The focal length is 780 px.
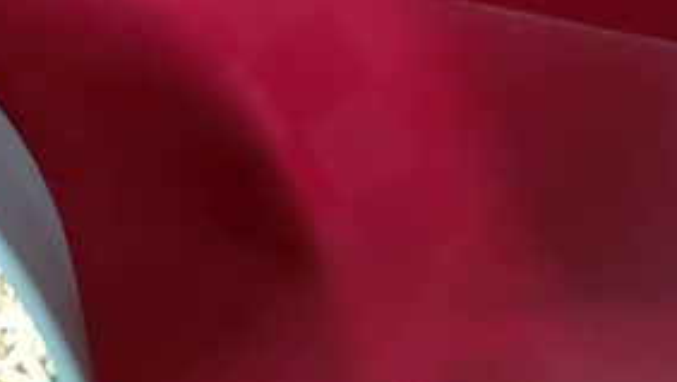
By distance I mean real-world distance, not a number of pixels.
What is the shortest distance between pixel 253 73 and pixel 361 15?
0.051ft

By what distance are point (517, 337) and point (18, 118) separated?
0.08 metres

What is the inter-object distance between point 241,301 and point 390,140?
3.2 cm

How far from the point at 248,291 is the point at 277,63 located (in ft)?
0.11

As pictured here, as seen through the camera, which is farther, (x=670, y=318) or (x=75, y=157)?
(x=670, y=318)

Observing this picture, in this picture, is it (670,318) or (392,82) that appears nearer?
(392,82)

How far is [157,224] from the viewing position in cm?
10.8

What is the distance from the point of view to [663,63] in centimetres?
11.1

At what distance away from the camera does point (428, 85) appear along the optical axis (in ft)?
0.35

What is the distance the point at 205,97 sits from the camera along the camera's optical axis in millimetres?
102

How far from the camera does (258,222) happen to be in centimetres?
11.1

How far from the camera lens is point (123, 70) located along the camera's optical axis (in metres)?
0.10

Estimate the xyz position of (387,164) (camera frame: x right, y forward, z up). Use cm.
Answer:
(0.6, 11.0, 0.4)

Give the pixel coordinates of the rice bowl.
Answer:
(8,207)

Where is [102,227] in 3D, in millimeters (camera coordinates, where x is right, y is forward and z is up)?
(-34, 107, -5)

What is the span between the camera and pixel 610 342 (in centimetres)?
12.8

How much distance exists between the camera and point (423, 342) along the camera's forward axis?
0.12m

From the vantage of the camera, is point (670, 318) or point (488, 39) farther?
point (670, 318)
